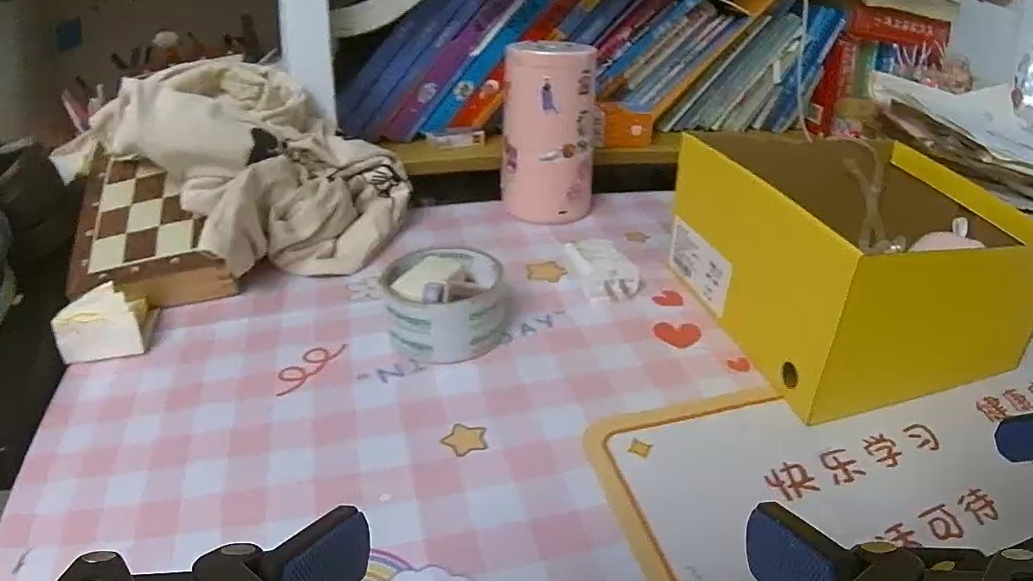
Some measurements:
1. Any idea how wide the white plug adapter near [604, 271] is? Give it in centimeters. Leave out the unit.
4.1
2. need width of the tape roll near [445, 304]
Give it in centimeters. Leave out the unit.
8.3
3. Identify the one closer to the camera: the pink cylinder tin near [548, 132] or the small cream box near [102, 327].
small cream box
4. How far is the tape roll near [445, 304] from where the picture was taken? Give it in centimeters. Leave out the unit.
39.4
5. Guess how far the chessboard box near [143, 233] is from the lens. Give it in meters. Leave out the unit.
0.436
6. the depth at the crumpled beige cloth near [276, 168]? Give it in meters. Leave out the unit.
0.472
